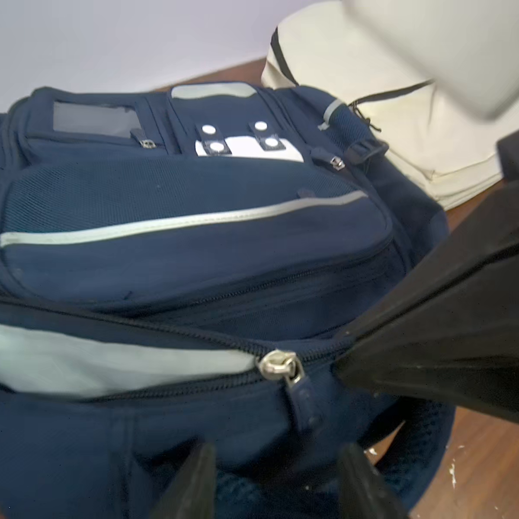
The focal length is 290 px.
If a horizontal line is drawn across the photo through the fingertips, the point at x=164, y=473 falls below it.
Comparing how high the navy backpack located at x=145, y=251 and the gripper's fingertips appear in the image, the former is higher.
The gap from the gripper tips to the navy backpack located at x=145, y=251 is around 10.5cm.
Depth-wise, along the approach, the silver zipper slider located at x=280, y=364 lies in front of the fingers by 1.8cm.
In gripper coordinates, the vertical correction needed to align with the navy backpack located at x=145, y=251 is 2.6cm up.
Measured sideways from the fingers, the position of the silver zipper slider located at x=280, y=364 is 0.3cm to the right.
